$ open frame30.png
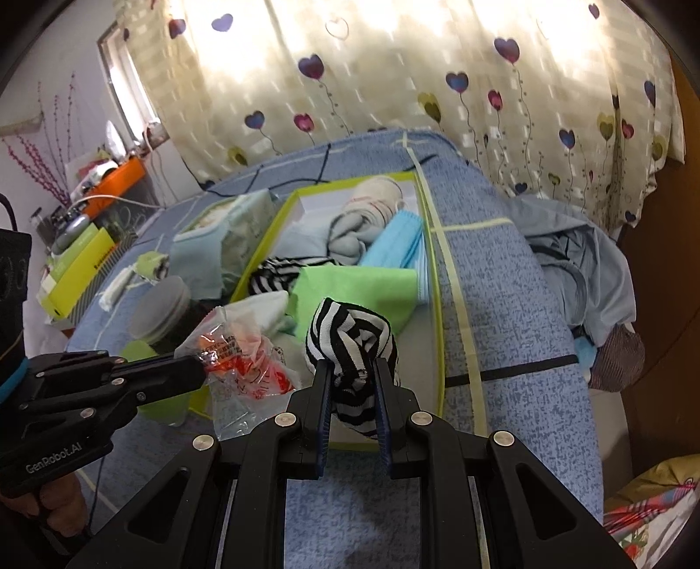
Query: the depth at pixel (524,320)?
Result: 16.0 centimeters.
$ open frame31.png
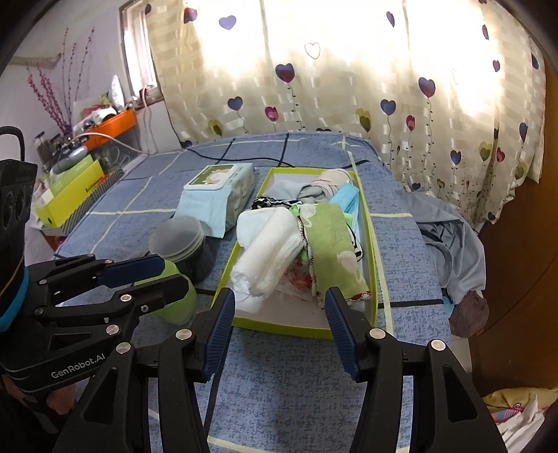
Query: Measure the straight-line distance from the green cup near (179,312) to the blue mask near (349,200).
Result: 25.6 centimeters.
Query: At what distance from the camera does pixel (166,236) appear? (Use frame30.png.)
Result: 45.1 centimeters.
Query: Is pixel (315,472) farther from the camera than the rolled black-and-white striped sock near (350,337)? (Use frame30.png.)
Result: No.
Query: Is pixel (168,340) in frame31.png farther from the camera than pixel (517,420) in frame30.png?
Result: No.
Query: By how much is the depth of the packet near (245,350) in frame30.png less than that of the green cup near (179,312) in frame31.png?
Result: 6.9 centimeters.
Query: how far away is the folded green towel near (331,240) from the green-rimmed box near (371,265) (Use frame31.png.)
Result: 5.4 centimeters.
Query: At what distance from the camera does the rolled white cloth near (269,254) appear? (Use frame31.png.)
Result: 19.1 centimeters.
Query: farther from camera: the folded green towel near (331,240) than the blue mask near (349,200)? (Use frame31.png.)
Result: No.
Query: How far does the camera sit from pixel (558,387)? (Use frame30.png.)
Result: 12.2 centimeters.
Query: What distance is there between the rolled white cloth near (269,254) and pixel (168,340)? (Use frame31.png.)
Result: 12.9 centimeters.
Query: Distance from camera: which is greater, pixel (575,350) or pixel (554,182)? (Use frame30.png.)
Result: Pixel (554,182).
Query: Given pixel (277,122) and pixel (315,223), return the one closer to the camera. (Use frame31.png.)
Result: Pixel (315,223).
